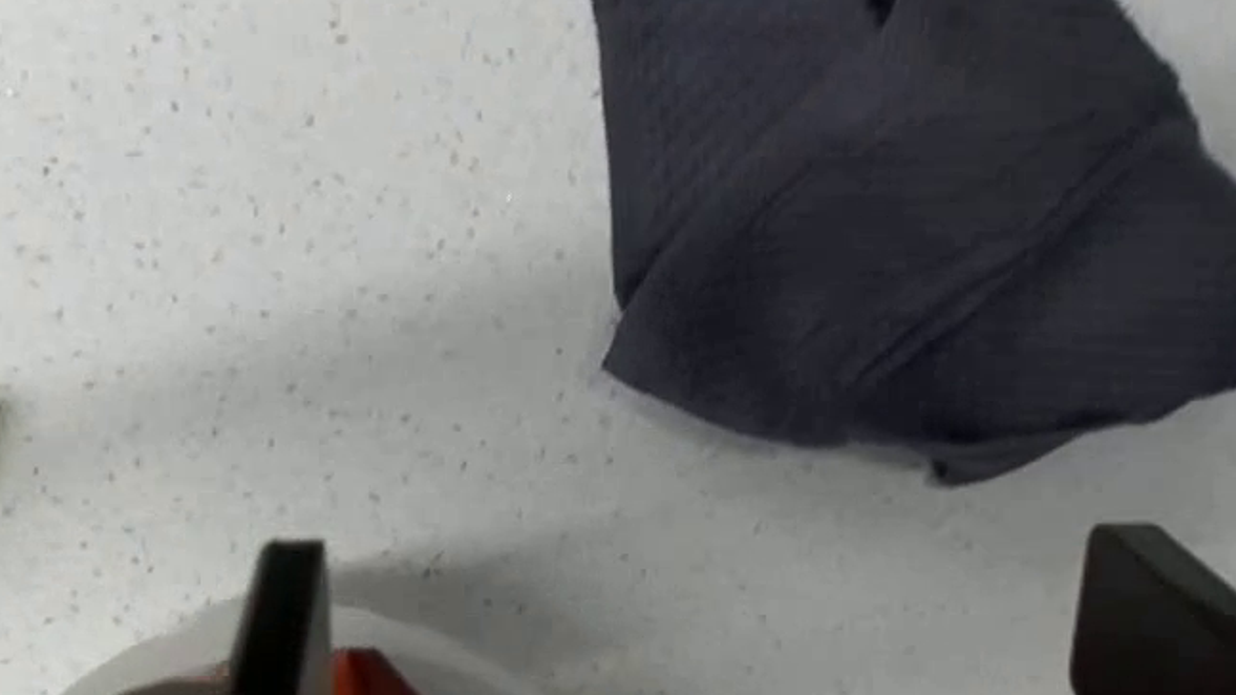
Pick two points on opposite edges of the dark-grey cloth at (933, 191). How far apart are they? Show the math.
Real span ≈ 16.4 cm
Endpoints: (613, 229), (1209, 159)
Apparent span = sqrt((1209 - 613)^2 + (229 - 159)^2) = 600 px
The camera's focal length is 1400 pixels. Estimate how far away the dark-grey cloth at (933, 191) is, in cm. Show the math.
Distance = focal length * real span / apparent span = 1400 * 16.4 / 600 = 38.3 cm
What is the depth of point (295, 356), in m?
0.405
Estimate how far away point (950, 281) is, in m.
0.388
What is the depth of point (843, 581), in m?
0.460
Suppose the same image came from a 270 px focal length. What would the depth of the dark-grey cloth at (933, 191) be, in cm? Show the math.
Distance = focal length * real span / apparent span = 270 * 16.4 / 600 = 7.4 cm
